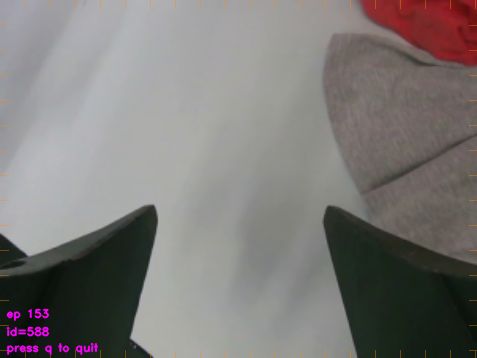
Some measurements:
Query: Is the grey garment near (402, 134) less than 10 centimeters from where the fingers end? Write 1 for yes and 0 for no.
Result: 0
